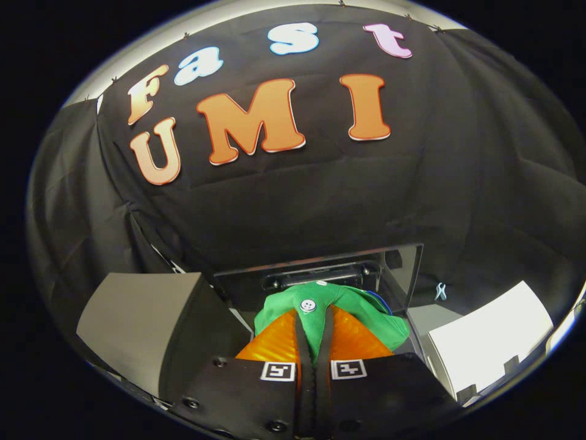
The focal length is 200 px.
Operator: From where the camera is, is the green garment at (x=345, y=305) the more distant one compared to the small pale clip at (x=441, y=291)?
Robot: no
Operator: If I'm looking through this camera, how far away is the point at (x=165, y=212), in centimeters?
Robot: 90.7 cm
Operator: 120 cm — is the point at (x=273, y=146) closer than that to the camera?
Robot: yes
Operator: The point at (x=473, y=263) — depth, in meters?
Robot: 0.778 m
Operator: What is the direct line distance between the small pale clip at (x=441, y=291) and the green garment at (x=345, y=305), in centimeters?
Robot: 127.7 cm
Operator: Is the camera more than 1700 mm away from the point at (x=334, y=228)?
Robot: no
